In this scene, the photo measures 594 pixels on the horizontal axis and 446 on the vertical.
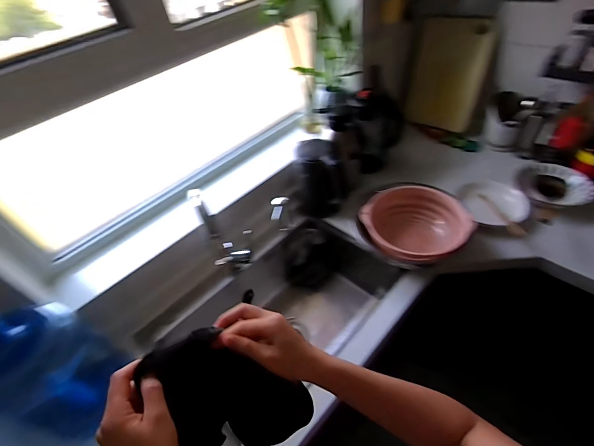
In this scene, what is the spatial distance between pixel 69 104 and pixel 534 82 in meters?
1.427

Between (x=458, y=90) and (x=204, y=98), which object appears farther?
(x=458, y=90)

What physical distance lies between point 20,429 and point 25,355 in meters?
0.121

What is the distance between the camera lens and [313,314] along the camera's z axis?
1127 millimetres

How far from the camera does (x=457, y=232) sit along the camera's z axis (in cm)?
86.7

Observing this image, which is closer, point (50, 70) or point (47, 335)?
point (47, 335)

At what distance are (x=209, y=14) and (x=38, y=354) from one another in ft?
2.928

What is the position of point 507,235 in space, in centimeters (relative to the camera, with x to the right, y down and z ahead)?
(59.0, 3.6, 86.5)

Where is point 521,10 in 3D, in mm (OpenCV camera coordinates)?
(717, -673, 1011)

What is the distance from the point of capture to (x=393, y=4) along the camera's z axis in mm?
1079

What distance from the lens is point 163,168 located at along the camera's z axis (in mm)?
1075

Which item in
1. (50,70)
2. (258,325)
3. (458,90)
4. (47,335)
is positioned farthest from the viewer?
(458,90)

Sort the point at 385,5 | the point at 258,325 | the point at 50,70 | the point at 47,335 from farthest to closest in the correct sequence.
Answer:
the point at 385,5
the point at 50,70
the point at 47,335
the point at 258,325

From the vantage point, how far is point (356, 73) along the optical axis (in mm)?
1175

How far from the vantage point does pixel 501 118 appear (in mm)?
1139

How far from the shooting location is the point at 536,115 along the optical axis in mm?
1043

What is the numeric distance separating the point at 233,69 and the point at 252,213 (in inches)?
18.33

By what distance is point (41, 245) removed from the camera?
81.8 cm

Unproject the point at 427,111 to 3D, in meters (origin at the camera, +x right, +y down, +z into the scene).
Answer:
(0.574, -0.485, 1.388)

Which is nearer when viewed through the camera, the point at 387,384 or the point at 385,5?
the point at 387,384

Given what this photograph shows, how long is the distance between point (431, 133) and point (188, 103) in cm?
98.7

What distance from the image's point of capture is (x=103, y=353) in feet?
2.147

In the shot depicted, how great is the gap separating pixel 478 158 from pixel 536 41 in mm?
377
